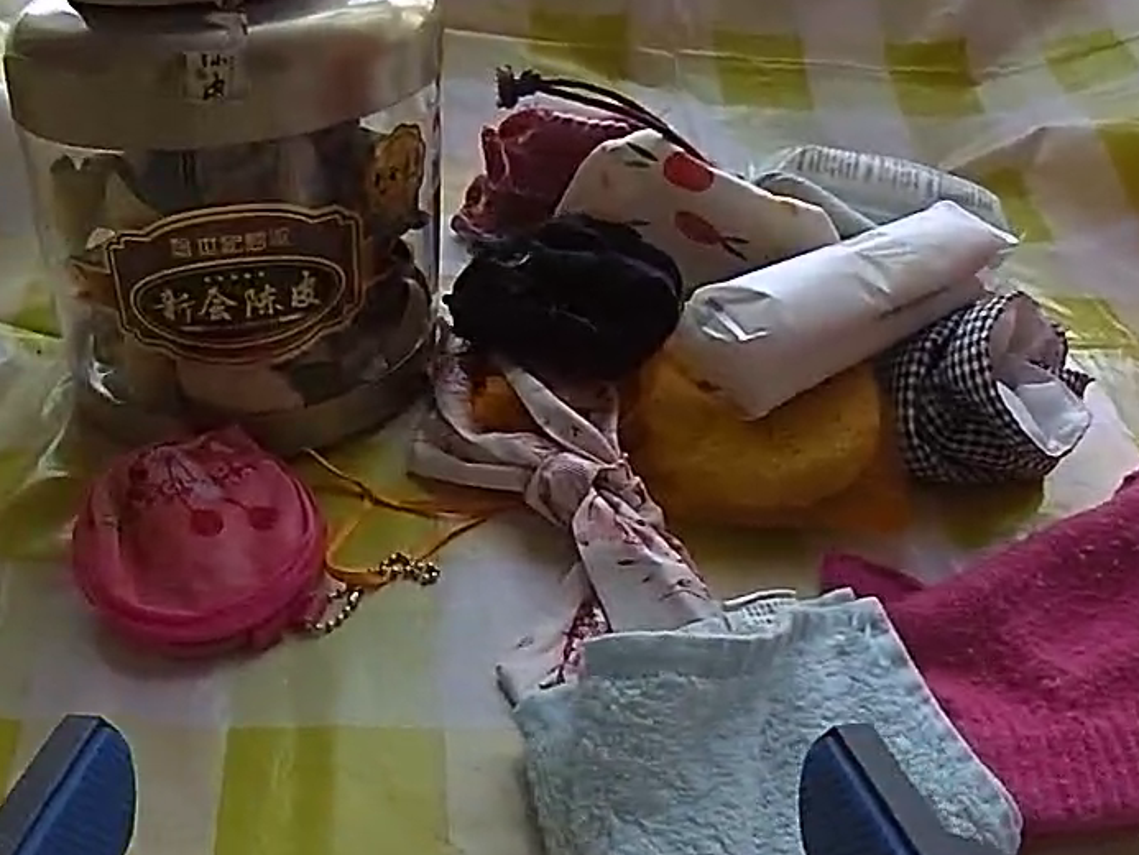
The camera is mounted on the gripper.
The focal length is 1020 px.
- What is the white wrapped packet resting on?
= It is resting on a fuzzy yellow-orange item.
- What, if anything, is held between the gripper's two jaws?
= The gripper's jaws are open and hold nothing.
- The pink round pouch at x=194, y=536: how wide? Answer in mm. A rough figure will do. Just the number.
= 72
- I want to know how far the magenta knit cloth at x=1041, y=651 is from the camera. Answer in mm. A rough figure will do. Just the number.
= 246
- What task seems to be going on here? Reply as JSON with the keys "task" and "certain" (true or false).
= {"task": "picking up or sorting small items on a table", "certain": false}
